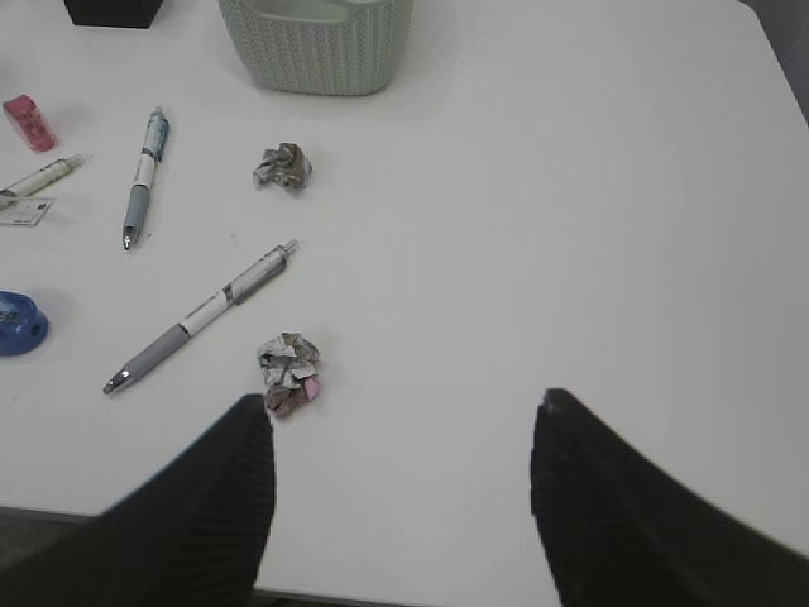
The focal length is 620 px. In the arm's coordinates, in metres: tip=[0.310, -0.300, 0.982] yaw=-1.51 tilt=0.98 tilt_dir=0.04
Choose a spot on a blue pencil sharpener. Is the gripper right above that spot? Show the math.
Blue pencil sharpener: at (23, 325)
Where the gripper would land: (378, 567)
Offset right in the picture ≈ -0.210 m
Offset up in the picture ≈ 0.132 m
Picture right, in the arm's axes = (cos(yaw), sin(yaw)) = (cos(-1.51), sin(-1.51)) = (0.061, -0.998)
Picture up, in the arm's axes = (-sin(yaw), cos(yaw)) = (0.998, 0.061)
Move = offset right × picture right + offset up × picture up = -0.210 × (0.061, -0.998) + 0.132 × (0.998, 0.061) = (0.119, 0.218) m
New position = tip + move = (0.310, -0.300) + (0.119, 0.218) = (0.429, -0.082) m
Length of the move = √(0.119² + 0.218²) = 0.248 m
Lined up (within 0.02 m)? 0.248 ≥ 0.02, so no
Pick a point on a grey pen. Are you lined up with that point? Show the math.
Grey pen: at (158, 127)
Where the gripper would land: (378, 567)
Offset right in the picture ≈ -0.174 m
Offset up in the picture ≈ 0.320 m
Picture right, in the arm's axes = (cos(yaw), sin(yaw)) = (cos(-1.51), sin(-1.51)) = (0.061, -0.998)
Picture up, in the arm's axes = (-sin(yaw), cos(yaw)) = (0.998, 0.061)
Move = offset right × picture right + offset up × picture up = -0.174 × (0.061, -0.998) + 0.320 × (0.998, 0.061) = (0.309, 0.193) m
New position = tip + move = (0.310, -0.300) + (0.309, 0.193) = (0.619, -0.107) m
Length of the move = √(0.309² + 0.193²) = 0.364 m
Lined up (within 0.02 m)? 0.364 ≥ 0.02, so no
